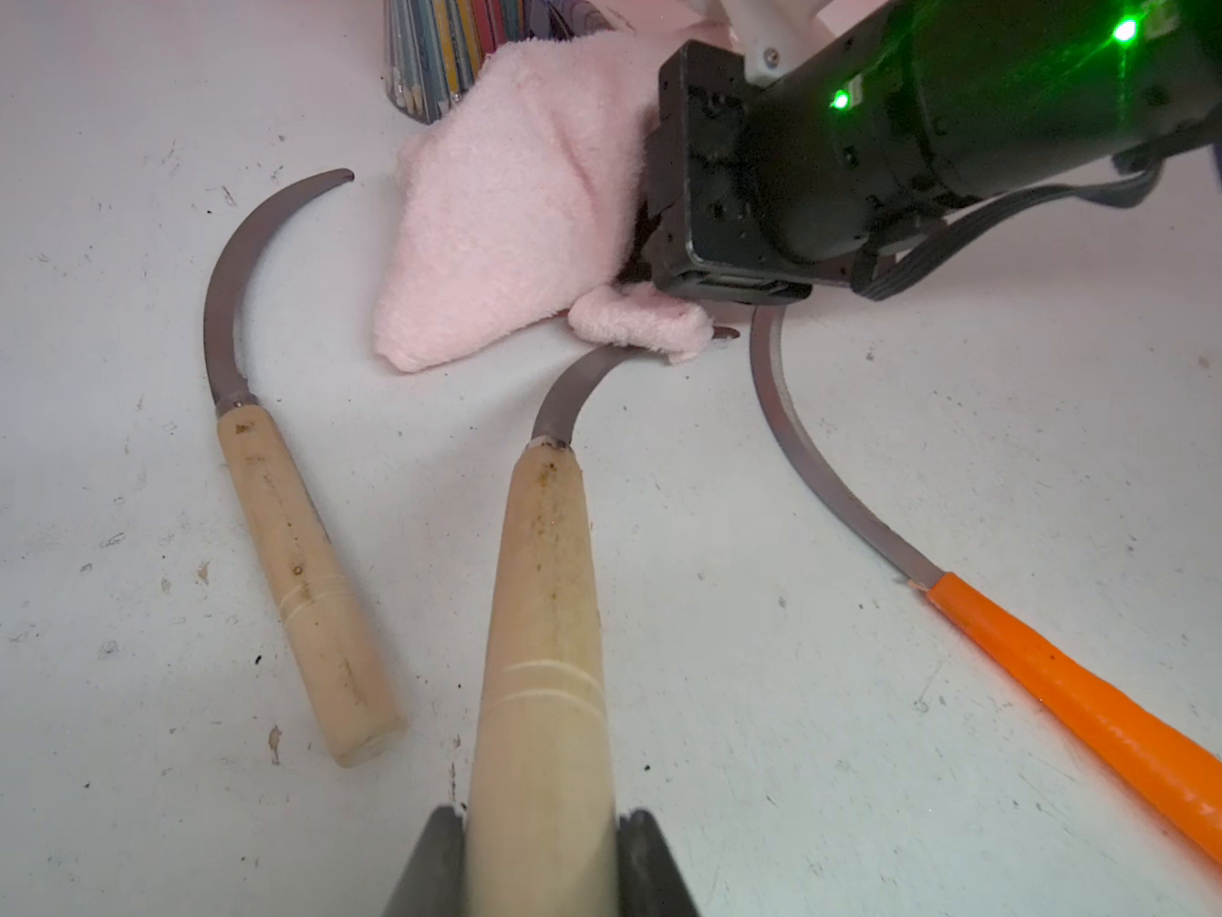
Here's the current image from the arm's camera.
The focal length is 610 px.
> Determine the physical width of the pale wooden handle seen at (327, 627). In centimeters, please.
roughly 2.2 centimeters
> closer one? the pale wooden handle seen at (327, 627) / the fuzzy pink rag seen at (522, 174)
the pale wooden handle
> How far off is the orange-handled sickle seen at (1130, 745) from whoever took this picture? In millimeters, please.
roughly 200 millimeters
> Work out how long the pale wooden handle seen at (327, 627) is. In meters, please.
roughly 0.128 meters
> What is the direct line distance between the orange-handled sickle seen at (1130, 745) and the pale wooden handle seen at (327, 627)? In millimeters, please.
roughly 262 millimeters
